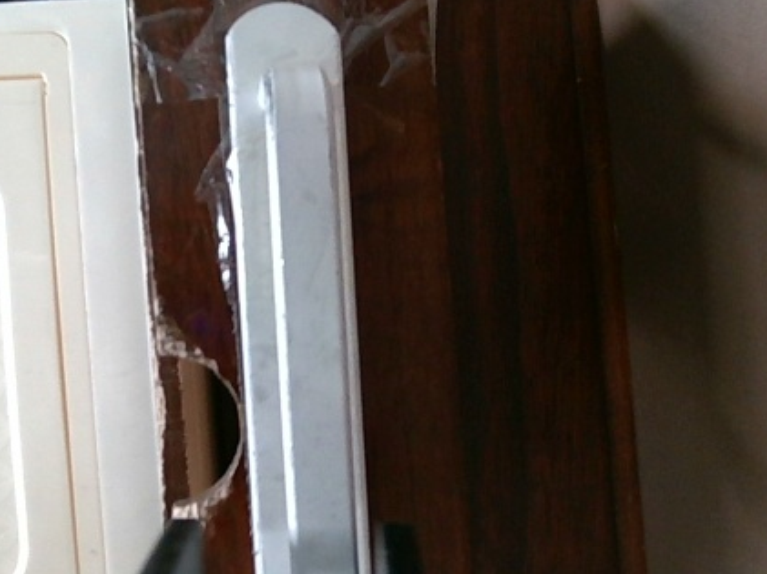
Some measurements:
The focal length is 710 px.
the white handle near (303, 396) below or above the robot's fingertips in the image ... above
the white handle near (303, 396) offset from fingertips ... 0.6 centimetres to the right, 3.1 centimetres up, 0.3 centimetres back
